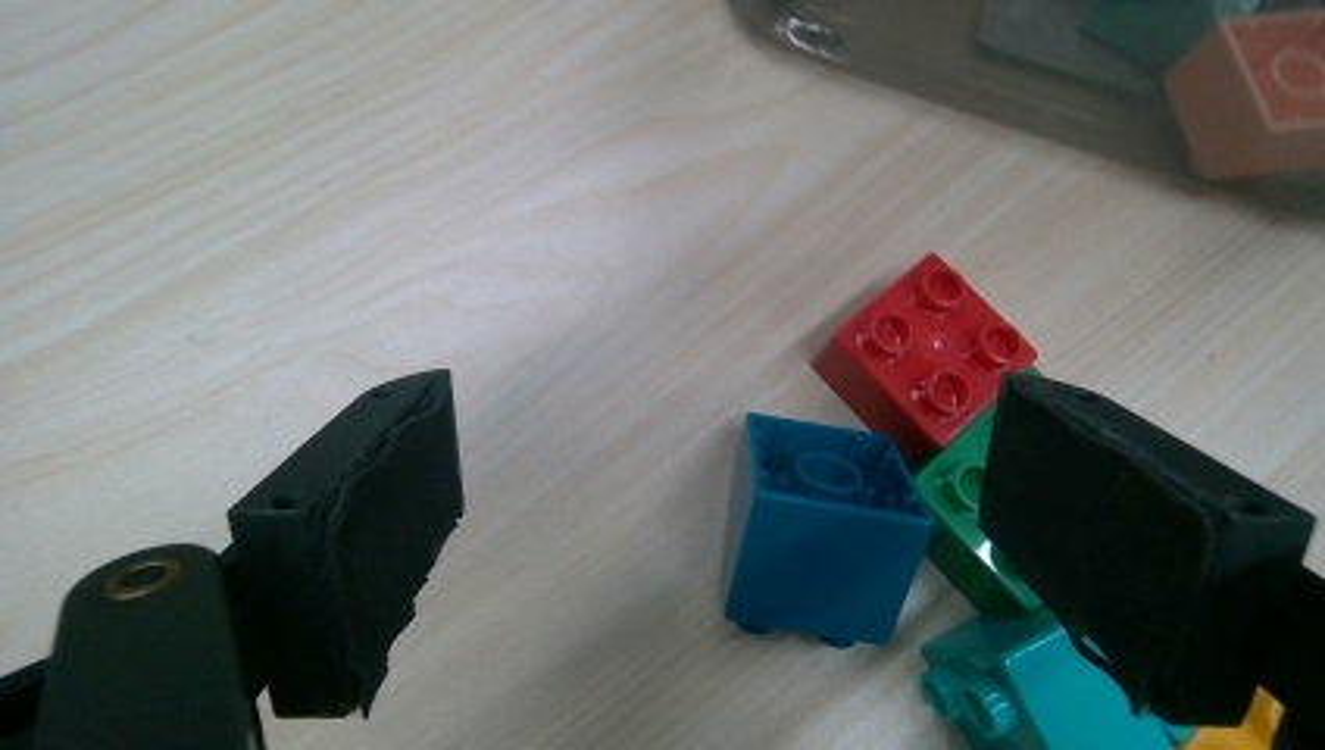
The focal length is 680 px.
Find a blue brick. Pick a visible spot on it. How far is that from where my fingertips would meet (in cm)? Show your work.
Where the fingertips would meet: pixel (719, 420), depth ~ 11.4 cm
Blue brick: pixel (829, 526), depth ~ 11.7 cm
Forward = object depth - fingertip depth = 11.7 - 11.4 = 0.3 cm
Right of the fingertips ~ 1.9 cm
Down from the fingertips ~ 1.8 cm
Total distance = sqrt(forward**2 + right**2 + down**2) = sqrt(0.3**2 + 1.9**2 + 1.8**2) = 2.6 cm
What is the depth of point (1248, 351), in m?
0.16
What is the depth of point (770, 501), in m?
0.12
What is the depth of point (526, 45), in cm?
18.4
